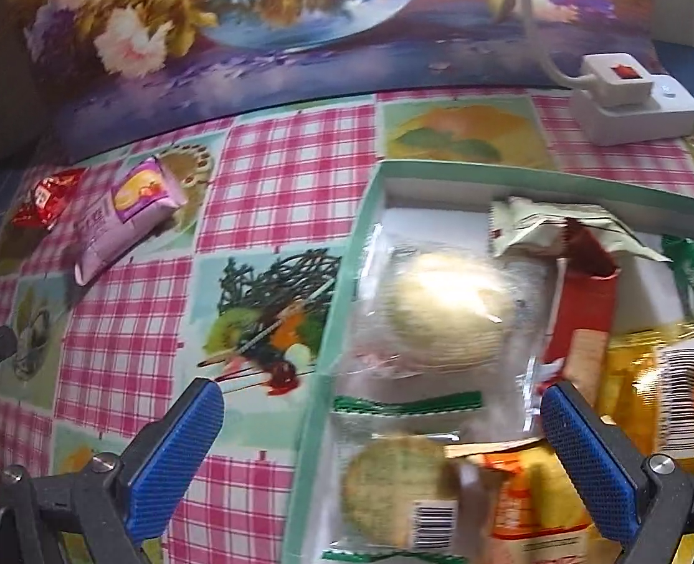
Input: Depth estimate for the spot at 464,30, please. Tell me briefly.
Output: 229 millimeters.
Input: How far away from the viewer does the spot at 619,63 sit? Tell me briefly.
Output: 181 millimeters.
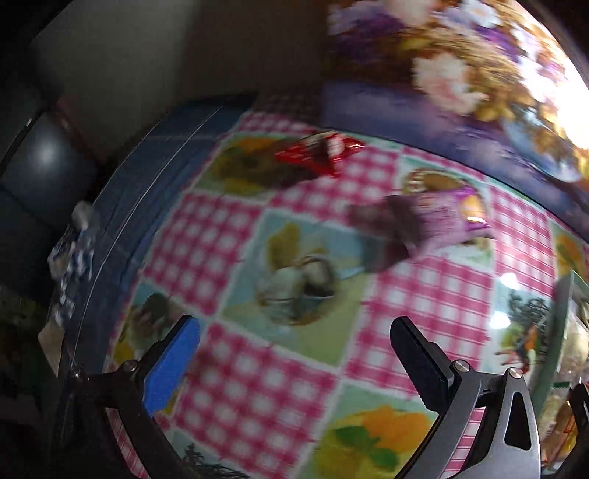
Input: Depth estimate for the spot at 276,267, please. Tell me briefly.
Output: 204 millimeters.
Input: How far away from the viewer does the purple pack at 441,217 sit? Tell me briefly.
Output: 156 millimeters.
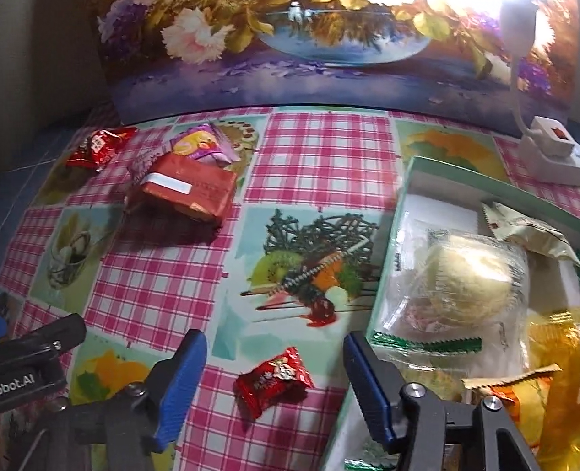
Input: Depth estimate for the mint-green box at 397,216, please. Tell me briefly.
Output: 165 millimeters.
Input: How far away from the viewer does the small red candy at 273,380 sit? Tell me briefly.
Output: 136 millimeters.
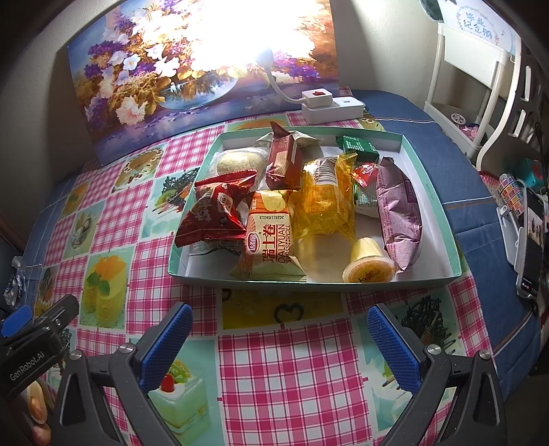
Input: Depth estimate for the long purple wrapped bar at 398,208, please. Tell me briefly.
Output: 155 millimeters.
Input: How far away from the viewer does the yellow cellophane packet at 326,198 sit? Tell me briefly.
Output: 183 millimeters.
